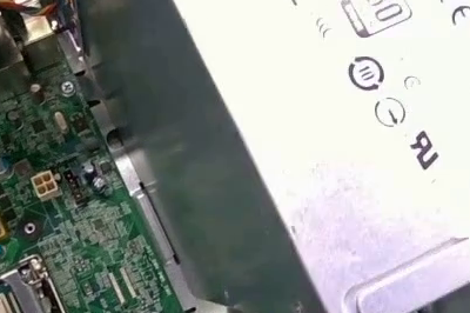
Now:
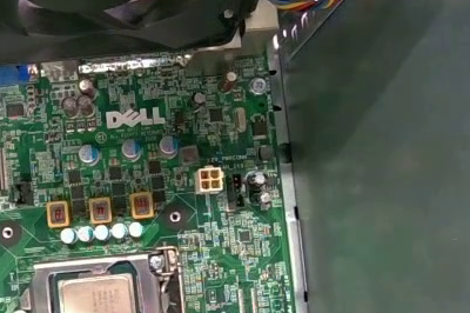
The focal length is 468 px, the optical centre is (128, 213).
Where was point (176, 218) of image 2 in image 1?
[31, 228]
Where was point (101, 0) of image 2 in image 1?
out of view
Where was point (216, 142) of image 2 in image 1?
[47, 150]
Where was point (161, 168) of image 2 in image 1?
[4, 189]
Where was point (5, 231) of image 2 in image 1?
out of view
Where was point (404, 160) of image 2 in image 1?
[148, 107]
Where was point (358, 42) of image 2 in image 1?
[97, 23]
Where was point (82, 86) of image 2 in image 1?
out of view
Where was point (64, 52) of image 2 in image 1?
out of view
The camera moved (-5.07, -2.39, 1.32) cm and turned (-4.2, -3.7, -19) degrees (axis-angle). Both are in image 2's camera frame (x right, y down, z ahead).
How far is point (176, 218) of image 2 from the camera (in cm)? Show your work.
Same point in image 1: (31, 228)
Lens distortion: small
Corrected for the turn = (31, 228) rotated by (4.2, 3.7, 19) degrees = (67, 167)
Parallax in x = 67 - 176 = -109 px
Pixels from centre = 67 - 128 = -61 px
Depth = (focal length × move right - pixels from centre × move ahead) / parallax = (468 × (-5.07) - (-61) × 1.32) / (-109) = (-2372.76 - (-80.52)) / (-109) = -2292.24 / (-109) = 21.0 cm
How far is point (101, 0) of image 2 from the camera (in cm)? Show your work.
Same point in image 1: out of view, so can't triangulate
Estimated depth ≈ 12.6 cm
